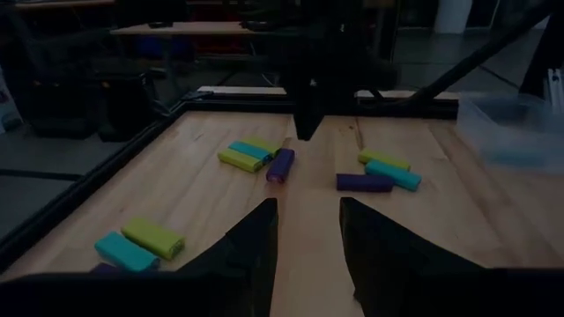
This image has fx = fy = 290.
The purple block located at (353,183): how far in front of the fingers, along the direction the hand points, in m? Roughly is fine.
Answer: 0.26 meters.
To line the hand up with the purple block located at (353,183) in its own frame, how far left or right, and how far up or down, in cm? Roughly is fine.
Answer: 8 centimeters right, 11 centimeters down.
